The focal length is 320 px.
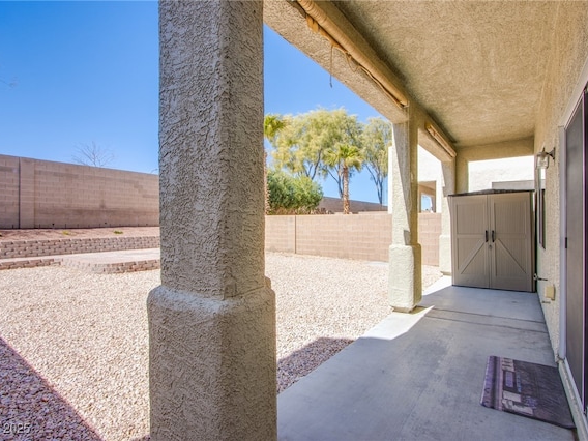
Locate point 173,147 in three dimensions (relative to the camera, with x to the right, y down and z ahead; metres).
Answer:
(-0.55, -0.34, 1.47)

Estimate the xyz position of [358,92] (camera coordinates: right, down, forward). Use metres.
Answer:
(0.82, -1.61, 3.95)

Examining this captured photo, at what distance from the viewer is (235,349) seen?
1290 millimetres

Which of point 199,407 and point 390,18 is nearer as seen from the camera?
point 199,407

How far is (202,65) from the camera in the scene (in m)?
1.36

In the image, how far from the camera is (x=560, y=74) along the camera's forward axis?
2.71 metres

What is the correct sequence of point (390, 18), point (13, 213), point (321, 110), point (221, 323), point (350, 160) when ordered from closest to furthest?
point (221, 323), point (390, 18), point (13, 213), point (350, 160), point (321, 110)

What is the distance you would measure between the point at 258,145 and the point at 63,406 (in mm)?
2640

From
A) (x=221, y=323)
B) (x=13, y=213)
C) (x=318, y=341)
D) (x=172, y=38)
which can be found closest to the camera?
(x=221, y=323)

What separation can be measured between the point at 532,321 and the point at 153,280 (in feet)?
24.7

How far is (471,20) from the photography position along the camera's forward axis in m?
2.95

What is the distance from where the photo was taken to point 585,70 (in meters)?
1.80

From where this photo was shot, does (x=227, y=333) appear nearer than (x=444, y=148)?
Yes

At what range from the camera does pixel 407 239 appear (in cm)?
466

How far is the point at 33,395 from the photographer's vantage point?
8.72ft

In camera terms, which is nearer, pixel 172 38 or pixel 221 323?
pixel 221 323

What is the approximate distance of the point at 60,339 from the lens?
398 cm

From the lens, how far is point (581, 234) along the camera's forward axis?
1.99 meters

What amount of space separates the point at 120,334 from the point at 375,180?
3014 cm

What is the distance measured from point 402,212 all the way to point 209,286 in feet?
12.9

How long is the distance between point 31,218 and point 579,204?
1637 cm

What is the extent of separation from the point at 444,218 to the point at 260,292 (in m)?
7.38

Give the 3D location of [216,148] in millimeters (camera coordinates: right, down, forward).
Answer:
(-317, -296, 1310)
